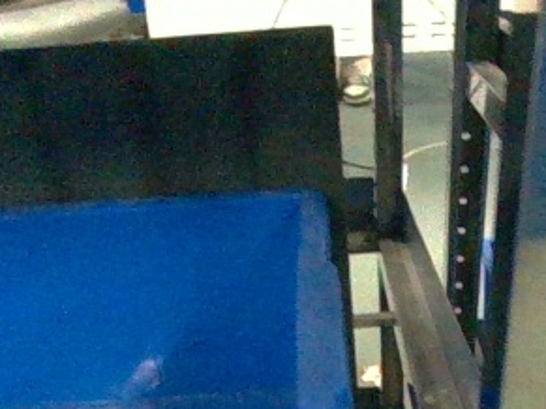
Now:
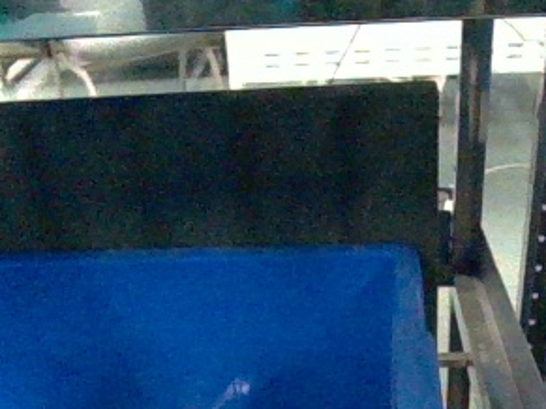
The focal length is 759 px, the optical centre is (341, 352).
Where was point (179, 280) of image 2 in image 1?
[87, 235]
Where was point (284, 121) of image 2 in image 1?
[182, 67]
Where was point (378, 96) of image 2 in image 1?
[276, 40]
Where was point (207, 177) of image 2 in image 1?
[109, 128]
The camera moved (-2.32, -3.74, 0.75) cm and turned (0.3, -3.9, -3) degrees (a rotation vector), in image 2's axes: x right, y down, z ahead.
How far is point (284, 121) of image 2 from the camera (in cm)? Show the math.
Match in image 1: (182, 67)
Lens distortion: small
With the camera's turn undone = (182, 67) rotated by (-0.3, 3.9, 3) degrees = (250, 68)
Shift in y = 68 - 121 = -53 px
Pixels from centre = 68 - 352 = -284 px
Depth = (focal length × move down - pixels from centre × move ahead) / shift = (759 × (-3.74) - (-284) × 0.75) / (-53) = (-2838.66 - (-213)) / (-53) = -2625.66 / (-53) = 49.5 cm
